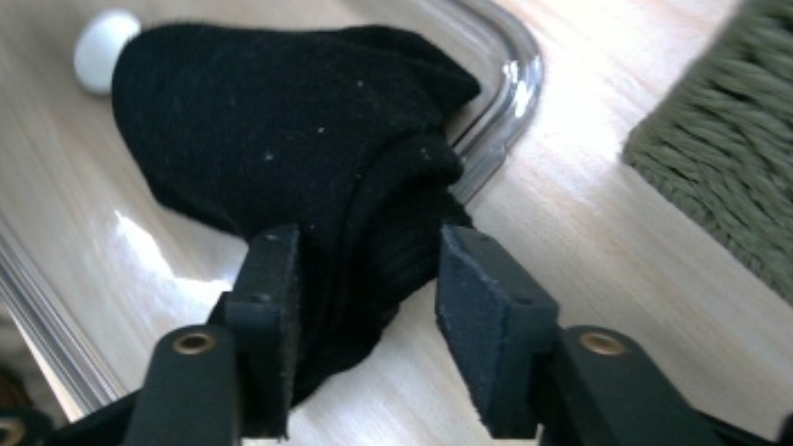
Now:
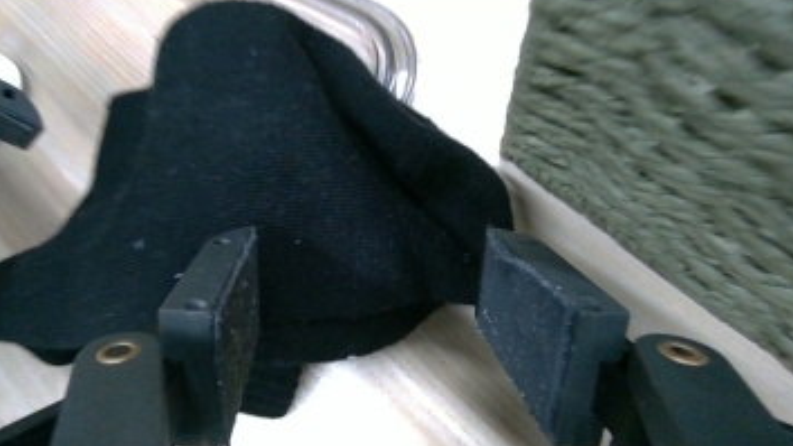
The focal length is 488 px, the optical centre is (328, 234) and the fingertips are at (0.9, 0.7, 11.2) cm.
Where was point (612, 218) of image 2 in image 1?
[740, 236]
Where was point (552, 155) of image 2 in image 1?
[685, 168]
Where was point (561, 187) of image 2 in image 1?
[685, 198]
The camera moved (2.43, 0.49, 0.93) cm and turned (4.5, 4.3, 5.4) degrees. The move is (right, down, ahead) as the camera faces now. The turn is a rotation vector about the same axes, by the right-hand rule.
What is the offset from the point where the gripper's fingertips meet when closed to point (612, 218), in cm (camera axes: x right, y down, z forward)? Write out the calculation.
Match in image 1: (740, 236)
Lens distortion: small
Without the rotation = (740, 236) rotated by (-4.5, -4.3, -5.4) degrees = (681, 238)
Shift in x = 681 − 612 = 69 px
Pixels from centre = 681 − 328 = 353 px
Depth = (focal length × move right − pixels from centre × move ahead) / shift = (488 × 2.43 − 353 × 0.93) / 69 = (1185.84 − 328.29) / 69 = 857.55 / 69 = 12.4 cm
Right of the camera = (x − centre x) × depth / focal length = (612 − 328) × 12.4 / 488 = 7.2 cm
Down from the camera = (y − centre y) × depth / focal length = (218 − 234) × 12.4 / 488 = -0.4 cm
From the fingertips = (right, down, depth) − fingertips = (7.2, -0.4, 12.4) − (0.9, 0.7, 11.2) = (6.3, -1.1, 1.2) cm
Between the fingers? no
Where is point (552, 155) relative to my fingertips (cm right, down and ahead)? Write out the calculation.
Match in image 1: (685, 168)
Lens distortion: small
Without the rotation = (685, 168) rotated by (-4.5, -4.3, -5.4) degrees = (623, 179)
Shift in x = 623 − 552 = 71 px
Pixels from centre = 623 − 328 = 295 px
Depth = (focal length × move right − pixels from centre × move ahead) / shift = (488 × 2.43 − 295 × 0.93) / 71 = (1185.84 − 274.35) / 71 = 911.49 / 71 = 12.8 cm
Right of the camera = (x − centre x) × depth / focal length = (552 − 328) × 12.8 / 488 = 5.9 cm
Down from the camera = (y − centre y) × depth / focal length = (155 − 234) × 12.8 / 488 = -2.1 cm
From the fingertips = (right, down, depth) − fingertips = (5.9, -2.1, 12.8) − (0.9, 0.7, 11.2) = (5.0, -2.8, 1.6) cm
Between the fingers? no
